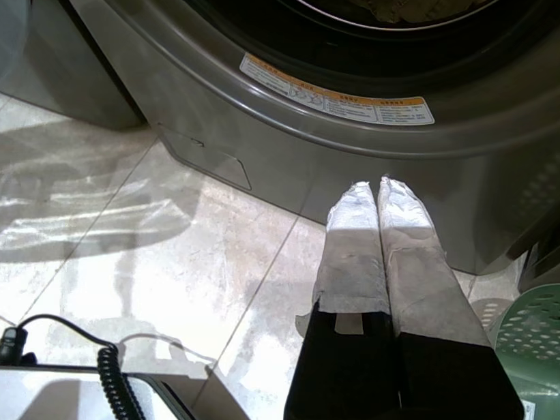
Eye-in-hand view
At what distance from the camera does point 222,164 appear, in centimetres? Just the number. 76.6
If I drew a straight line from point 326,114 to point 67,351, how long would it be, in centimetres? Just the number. 58.4
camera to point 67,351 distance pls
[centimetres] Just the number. 77.2
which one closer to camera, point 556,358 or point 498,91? point 498,91
